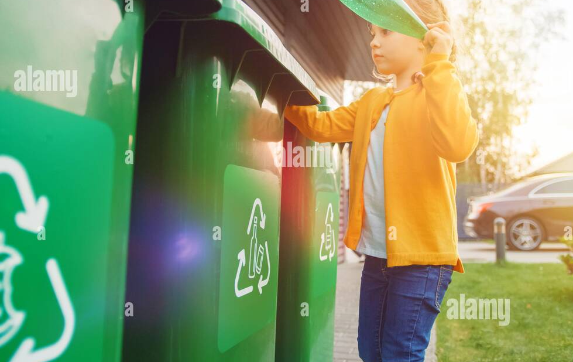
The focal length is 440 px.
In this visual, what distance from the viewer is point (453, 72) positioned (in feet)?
5.08

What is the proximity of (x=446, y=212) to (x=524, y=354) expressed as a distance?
2.39 meters

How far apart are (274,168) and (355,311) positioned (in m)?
3.58

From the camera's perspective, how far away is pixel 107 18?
3.46 feet

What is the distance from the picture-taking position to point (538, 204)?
844 centimetres

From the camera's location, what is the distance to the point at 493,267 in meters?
6.86

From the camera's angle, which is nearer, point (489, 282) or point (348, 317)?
point (348, 317)

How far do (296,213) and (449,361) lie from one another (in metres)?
1.92

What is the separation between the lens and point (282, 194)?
224cm

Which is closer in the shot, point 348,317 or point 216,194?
point 216,194

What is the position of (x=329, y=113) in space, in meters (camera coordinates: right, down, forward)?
(0.20, -0.32, 2.05)

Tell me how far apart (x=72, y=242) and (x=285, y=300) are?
1.43m

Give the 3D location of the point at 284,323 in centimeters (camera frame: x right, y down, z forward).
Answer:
(-1, 72, 224)

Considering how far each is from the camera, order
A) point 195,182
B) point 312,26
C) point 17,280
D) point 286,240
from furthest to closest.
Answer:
point 312,26
point 286,240
point 195,182
point 17,280

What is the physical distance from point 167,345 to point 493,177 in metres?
32.8

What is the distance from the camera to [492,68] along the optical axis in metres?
20.4

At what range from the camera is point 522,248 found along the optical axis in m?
8.67

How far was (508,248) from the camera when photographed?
912 cm

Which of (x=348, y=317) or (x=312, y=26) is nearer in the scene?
(x=348, y=317)

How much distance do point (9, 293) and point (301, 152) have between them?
159 cm

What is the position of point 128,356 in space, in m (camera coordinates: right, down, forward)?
(-0.50, 0.55, 1.41)

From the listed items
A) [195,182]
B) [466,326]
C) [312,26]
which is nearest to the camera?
[195,182]

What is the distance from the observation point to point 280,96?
190cm
